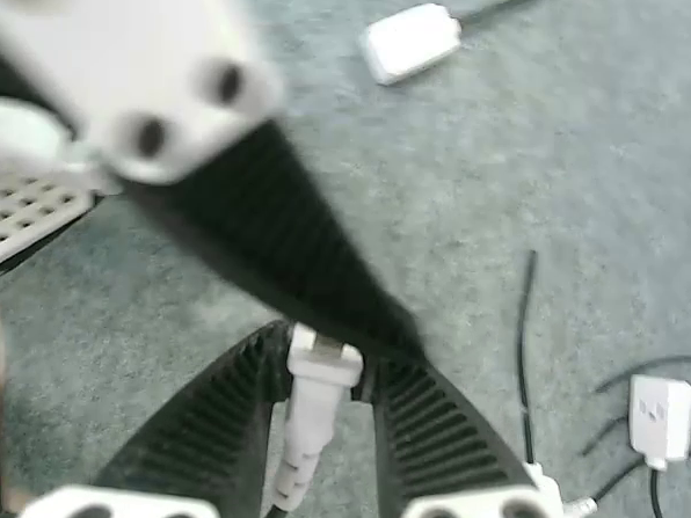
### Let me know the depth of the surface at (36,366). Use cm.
Approximately 24.9 cm.

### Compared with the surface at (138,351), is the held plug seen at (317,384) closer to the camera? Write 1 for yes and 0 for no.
1

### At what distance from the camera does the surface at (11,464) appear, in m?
I'd estimate 0.243 m.

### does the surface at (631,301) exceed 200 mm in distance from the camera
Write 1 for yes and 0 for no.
1

